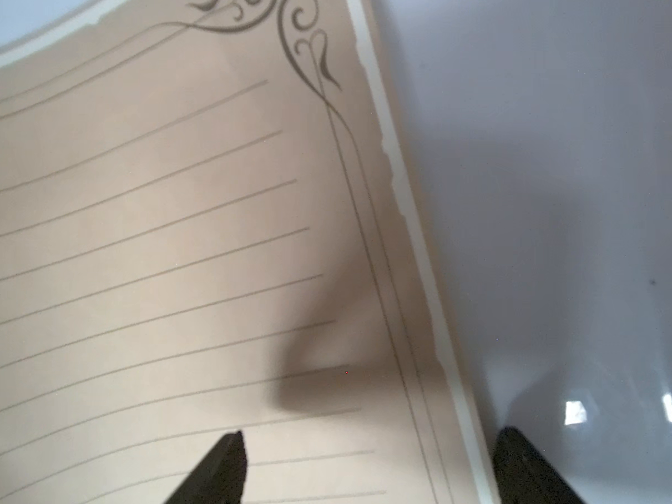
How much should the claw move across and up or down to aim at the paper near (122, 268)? 71 mm to the left / 31 mm up
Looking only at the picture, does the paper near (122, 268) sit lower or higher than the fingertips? higher
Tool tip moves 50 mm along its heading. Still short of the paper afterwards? no
